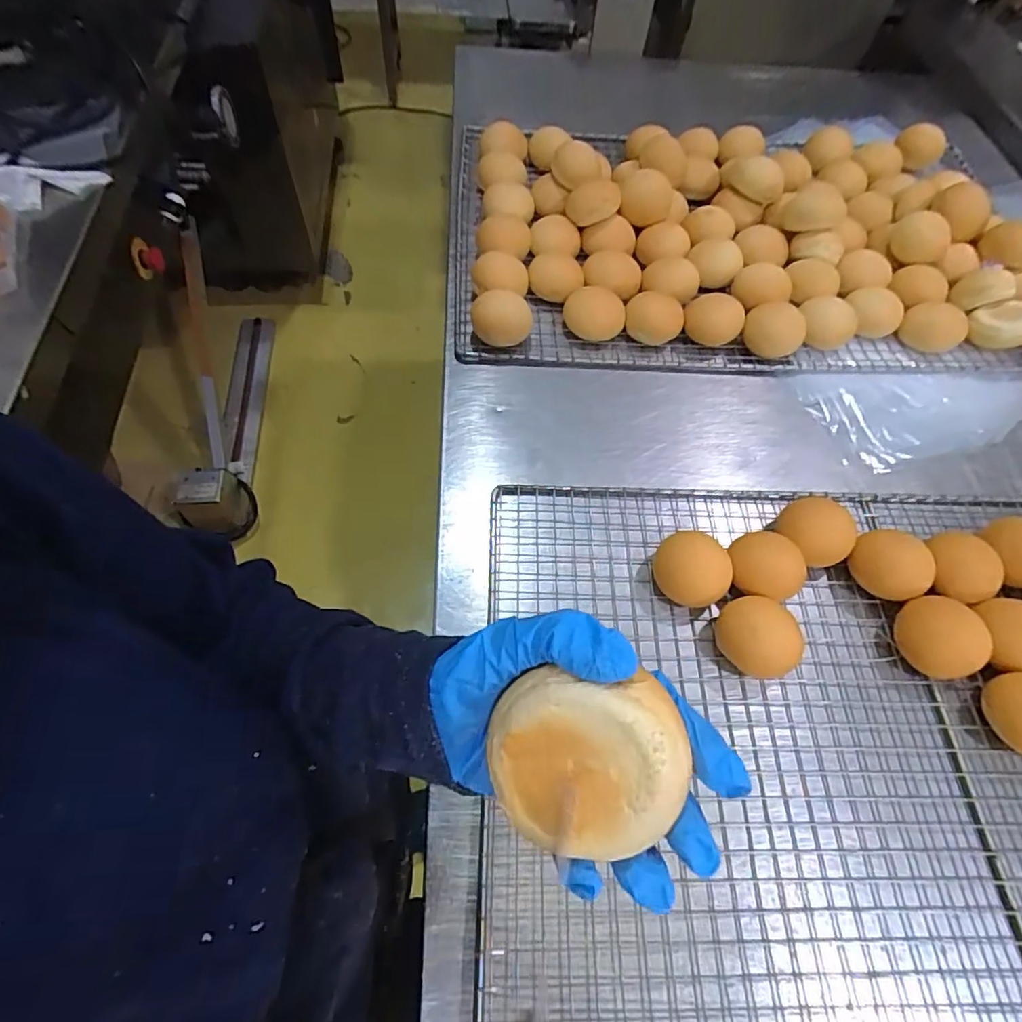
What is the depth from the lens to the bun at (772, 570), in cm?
56.3
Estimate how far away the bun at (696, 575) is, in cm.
55.3
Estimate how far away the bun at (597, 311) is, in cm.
71.9
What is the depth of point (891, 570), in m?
0.539
